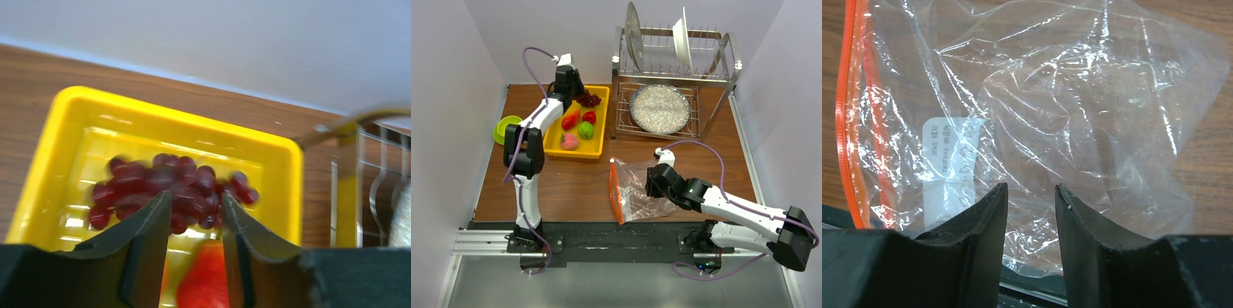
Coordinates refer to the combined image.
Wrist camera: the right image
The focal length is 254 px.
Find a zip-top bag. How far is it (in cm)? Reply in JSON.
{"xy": [1079, 109], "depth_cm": 21.7}
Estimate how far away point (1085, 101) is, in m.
0.215
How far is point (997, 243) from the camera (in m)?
0.112
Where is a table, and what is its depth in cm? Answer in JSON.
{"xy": [1210, 160], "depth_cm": 20.1}
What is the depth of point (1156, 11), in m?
0.195
